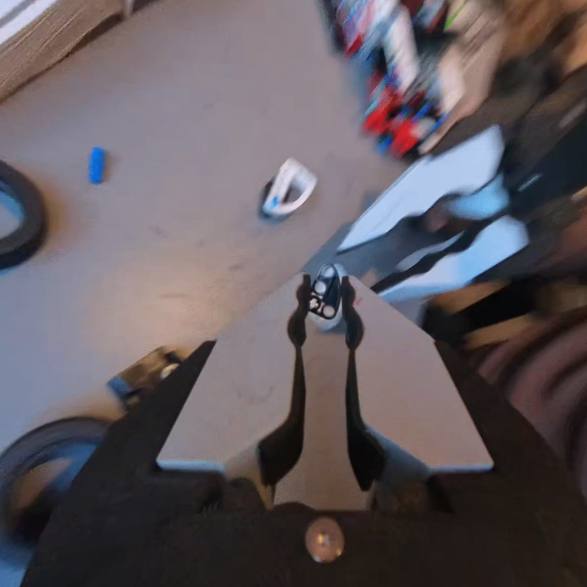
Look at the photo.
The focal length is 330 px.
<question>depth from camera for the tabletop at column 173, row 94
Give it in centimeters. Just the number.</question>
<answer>20.2</answer>
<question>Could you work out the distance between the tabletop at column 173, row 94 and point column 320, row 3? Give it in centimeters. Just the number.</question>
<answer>19.9</answer>
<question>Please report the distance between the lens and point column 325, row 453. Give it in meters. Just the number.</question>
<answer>0.186</answer>
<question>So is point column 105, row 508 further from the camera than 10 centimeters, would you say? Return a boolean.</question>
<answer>false</answer>
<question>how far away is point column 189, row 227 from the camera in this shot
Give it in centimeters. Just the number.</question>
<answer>18.4</answer>
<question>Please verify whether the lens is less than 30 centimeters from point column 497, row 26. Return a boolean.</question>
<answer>false</answer>
